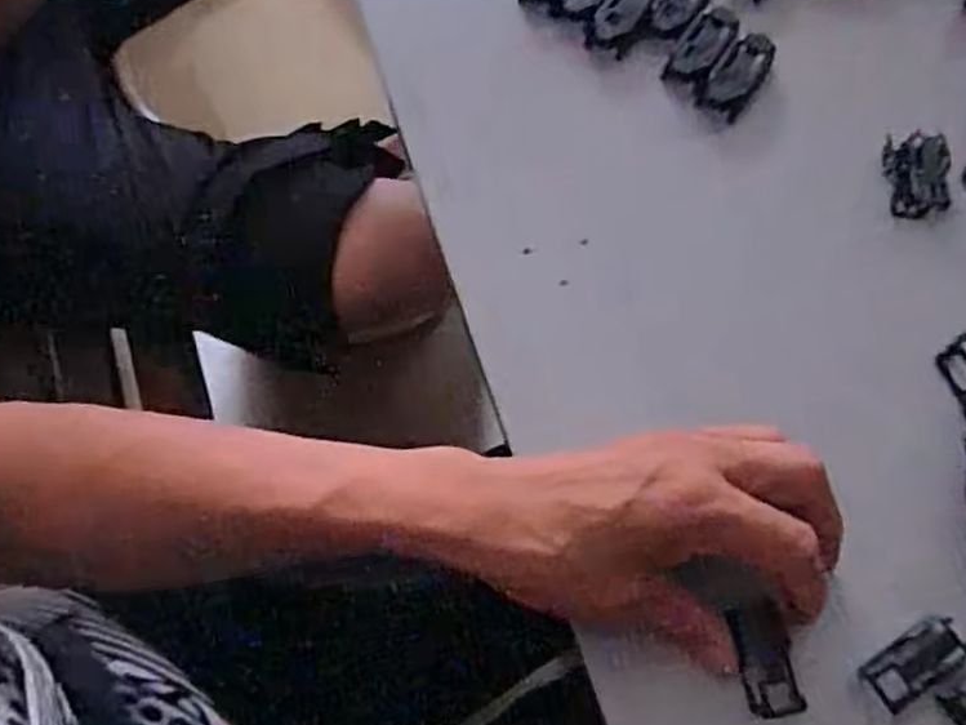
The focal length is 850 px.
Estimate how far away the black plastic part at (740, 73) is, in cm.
42.8
